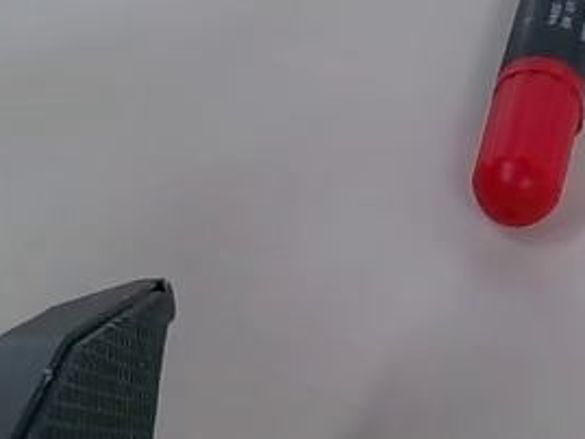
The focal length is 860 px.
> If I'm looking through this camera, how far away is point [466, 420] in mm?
132 millimetres
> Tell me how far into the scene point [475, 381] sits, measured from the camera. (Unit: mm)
136 millimetres
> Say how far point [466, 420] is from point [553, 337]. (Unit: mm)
22 millimetres
